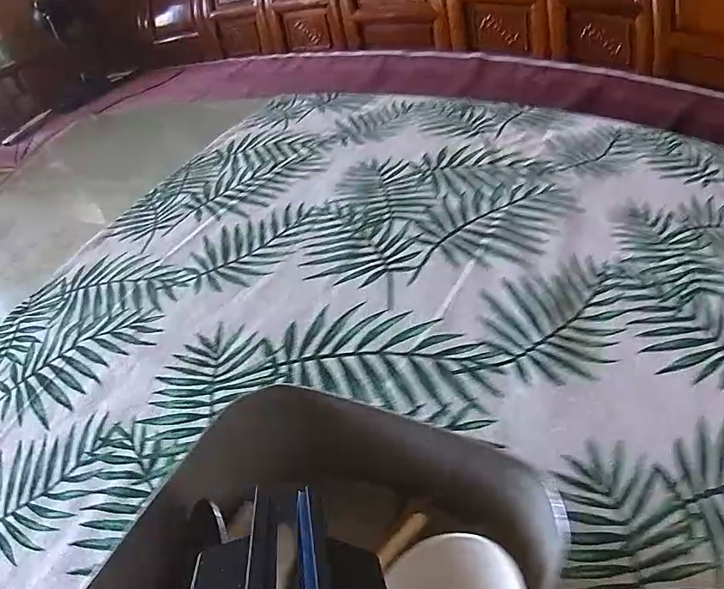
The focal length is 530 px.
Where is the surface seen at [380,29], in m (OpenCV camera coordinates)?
(0.062, -0.625, 1.137)

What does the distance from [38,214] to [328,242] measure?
36.2 cm

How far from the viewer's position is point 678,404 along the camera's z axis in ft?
0.698

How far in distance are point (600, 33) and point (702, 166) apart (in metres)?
0.708

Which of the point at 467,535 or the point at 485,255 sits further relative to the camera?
the point at 485,255

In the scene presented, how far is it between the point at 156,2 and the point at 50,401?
5.121 ft

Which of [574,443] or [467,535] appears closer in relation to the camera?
[467,535]

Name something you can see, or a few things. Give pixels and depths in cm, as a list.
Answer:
- white ladle (467,577): 14.4 cm
- grey tray (371,421): 17.0 cm

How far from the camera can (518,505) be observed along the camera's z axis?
0.146 metres

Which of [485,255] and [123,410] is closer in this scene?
[123,410]

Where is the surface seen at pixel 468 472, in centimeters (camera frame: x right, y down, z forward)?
(3.5, 5.4, 15.7)

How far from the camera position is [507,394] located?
0.761 feet

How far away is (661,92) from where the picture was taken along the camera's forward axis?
0.797 metres

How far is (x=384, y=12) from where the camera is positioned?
1.113m

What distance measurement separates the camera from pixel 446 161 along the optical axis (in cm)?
41.0

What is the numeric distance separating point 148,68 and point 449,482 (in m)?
1.730

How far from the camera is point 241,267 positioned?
1.109ft

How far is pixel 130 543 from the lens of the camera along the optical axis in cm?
14.1
